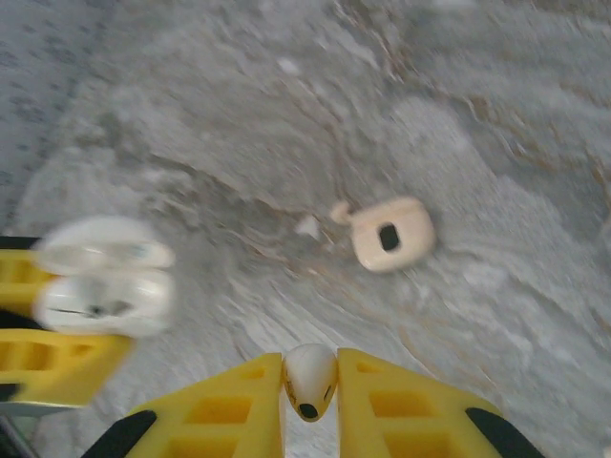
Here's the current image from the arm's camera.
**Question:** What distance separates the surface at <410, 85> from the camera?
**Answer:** ~0.296 meters

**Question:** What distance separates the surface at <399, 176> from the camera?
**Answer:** ~0.276 meters

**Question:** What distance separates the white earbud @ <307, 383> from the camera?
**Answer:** ~0.080 meters

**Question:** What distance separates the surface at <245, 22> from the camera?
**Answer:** ~0.435 meters

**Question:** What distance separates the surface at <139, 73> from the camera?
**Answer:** ~0.521 meters

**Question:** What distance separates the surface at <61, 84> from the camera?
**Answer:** ~0.636 meters

